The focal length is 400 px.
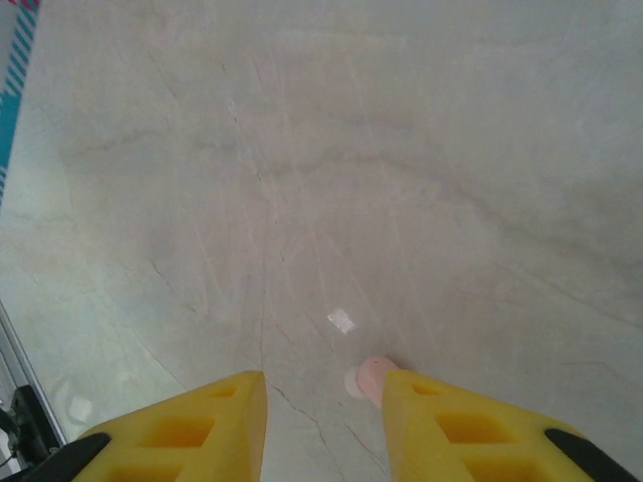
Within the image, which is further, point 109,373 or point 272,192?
point 109,373

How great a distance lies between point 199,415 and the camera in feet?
0.229

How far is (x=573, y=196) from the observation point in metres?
0.115

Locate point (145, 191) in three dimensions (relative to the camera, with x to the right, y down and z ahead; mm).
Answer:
(-105, -31, 241)

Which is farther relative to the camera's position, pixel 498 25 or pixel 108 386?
pixel 108 386

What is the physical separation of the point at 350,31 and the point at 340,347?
0.419 feet

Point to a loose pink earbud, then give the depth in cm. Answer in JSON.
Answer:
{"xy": [374, 380], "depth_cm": 14.5}

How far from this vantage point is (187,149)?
21.5 cm

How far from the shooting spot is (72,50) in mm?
281

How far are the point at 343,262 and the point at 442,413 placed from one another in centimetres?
9.6

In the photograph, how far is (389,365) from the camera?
0.148 meters

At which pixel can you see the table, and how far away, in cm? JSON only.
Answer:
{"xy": [322, 151], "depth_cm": 16.5}

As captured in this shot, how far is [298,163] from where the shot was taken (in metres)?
0.172

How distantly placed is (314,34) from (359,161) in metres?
0.057

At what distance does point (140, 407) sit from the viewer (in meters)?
0.262

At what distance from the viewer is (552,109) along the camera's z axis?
117 millimetres

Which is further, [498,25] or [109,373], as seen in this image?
[109,373]

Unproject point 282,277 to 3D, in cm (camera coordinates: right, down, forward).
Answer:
(-1.6, 1.6, 18.2)

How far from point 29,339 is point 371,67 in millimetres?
395
